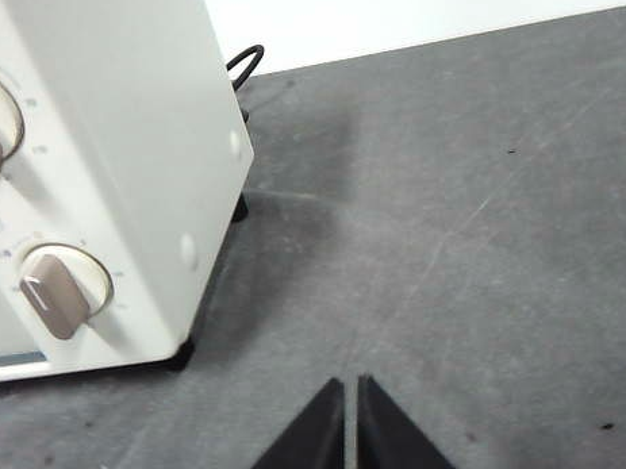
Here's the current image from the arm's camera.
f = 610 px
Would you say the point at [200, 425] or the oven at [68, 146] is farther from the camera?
point at [200, 425]
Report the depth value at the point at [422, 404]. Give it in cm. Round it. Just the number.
26
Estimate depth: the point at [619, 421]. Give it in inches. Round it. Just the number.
9
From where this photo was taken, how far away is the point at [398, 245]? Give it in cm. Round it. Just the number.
37
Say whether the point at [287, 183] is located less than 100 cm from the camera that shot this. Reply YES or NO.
YES
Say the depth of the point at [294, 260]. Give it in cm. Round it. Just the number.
38
